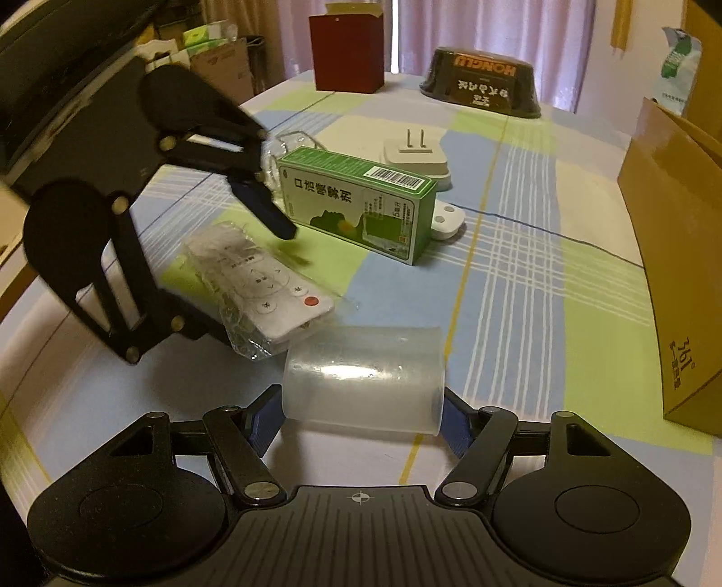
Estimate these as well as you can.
deeper object, pixel [360, 125] vs pixel [587, 403]: pixel [360, 125]
distance from camera to the green carton seen at [361, 203]: 21.3 centimeters
less depth (the dark bowl seen at [481, 84] vs pixel [599, 192]): pixel [599, 192]
pixel [119, 258] depth (from camera): 11.8 centimeters
pixel [416, 102] vs pixel [213, 431] closest: pixel [213, 431]
pixel [566, 96] camera depth: 98.0 centimeters
true distance the green carton seen at [361, 203] to the dark bowl seen at [481, 84]: 39.2 centimeters
